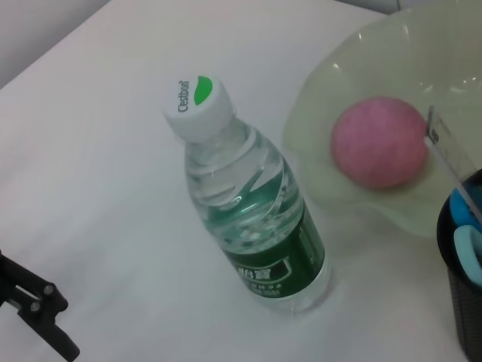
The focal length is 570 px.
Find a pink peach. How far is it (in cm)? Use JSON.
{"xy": [381, 141], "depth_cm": 37.8}
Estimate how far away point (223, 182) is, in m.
0.29
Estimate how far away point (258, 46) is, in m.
0.59
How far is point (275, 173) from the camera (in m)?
0.30
